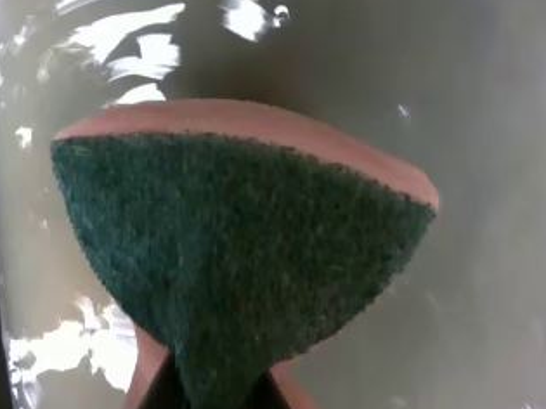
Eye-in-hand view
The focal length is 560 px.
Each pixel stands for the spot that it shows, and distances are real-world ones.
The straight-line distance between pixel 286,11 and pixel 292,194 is 79 mm.
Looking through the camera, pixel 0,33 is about 134 mm away.
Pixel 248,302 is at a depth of 78 mm.
